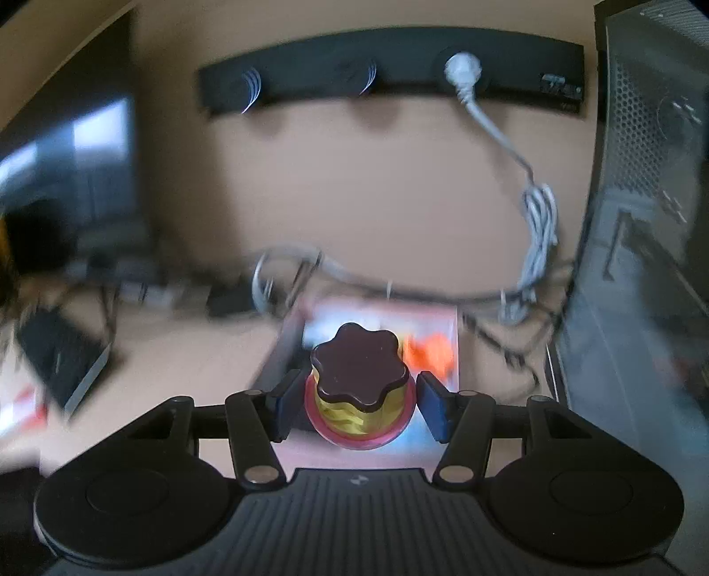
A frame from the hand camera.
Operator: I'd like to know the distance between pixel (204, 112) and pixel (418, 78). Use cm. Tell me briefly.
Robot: ~31.1 cm
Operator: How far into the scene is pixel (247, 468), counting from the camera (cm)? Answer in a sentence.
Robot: I'd say 5.7 cm.
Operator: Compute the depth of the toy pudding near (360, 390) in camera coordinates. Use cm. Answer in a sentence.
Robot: I'd estimate 11.3 cm.
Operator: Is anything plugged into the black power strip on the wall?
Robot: Yes, a pale plug is in the socket at its right end, while the other sockets visible look empty.
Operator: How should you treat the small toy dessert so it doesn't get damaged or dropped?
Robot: Keep a gentle, steady grip on its sides, without squeezing harder than needed.
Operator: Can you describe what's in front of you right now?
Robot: My two black gripper fingers are holding a small toy with a dark brown, scalloped top, a yellow middle and a pink base. Behind it, on a pale surface, is a blurry box or tray with colourful things in it, with cables running behind. A black power strip is mounted on the wall above, with a dark screen on the left and a grey metal case with a perforated panel on the right.
